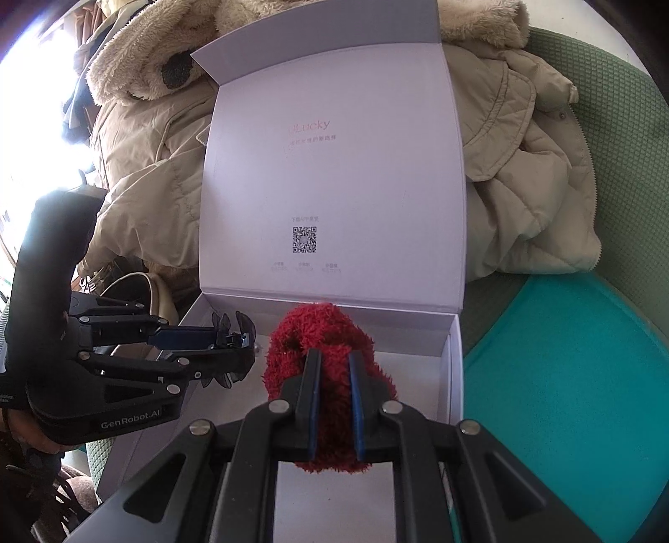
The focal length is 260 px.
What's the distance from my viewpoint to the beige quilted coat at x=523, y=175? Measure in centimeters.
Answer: Roughly 18.5 centimeters.
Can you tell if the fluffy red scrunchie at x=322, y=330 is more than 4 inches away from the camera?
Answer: yes
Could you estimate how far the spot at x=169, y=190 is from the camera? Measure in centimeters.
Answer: About 20.8 centimeters from the camera.
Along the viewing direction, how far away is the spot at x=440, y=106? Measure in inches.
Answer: The camera is 5.4 inches from the spot at x=440, y=106.
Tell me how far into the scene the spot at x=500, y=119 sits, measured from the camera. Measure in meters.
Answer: 0.198 meters from the camera.
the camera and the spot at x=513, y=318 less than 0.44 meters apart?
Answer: yes
